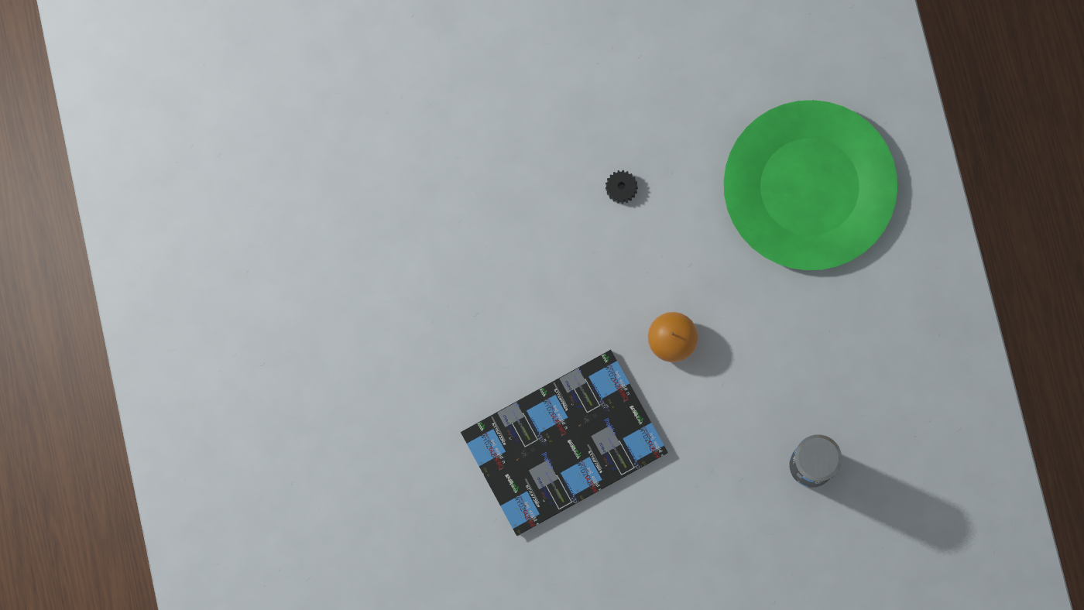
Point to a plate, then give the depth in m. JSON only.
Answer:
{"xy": [810, 185], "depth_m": 2.772}

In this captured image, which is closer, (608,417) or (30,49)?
(608,417)

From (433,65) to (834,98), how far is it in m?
0.491

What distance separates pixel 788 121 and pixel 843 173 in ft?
0.297

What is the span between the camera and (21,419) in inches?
140.74

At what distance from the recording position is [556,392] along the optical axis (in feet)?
9.010

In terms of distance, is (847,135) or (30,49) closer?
(847,135)

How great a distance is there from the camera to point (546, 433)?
2.741 meters

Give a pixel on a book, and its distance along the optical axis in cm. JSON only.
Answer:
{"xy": [564, 442], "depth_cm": 273.8}

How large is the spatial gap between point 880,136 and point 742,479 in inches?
17.47

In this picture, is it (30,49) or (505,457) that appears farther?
(30,49)

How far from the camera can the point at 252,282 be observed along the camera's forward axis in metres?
2.799

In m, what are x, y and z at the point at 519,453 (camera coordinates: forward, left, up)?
(2.739, 0.026, -0.177)

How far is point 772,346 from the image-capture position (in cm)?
275.3

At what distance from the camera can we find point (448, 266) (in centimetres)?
278.8

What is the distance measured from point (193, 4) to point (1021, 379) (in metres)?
1.414

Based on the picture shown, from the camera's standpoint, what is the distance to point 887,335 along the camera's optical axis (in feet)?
9.012

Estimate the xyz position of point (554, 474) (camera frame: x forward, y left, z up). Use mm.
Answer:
(2733, -15, -202)

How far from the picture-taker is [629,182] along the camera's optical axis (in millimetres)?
2773
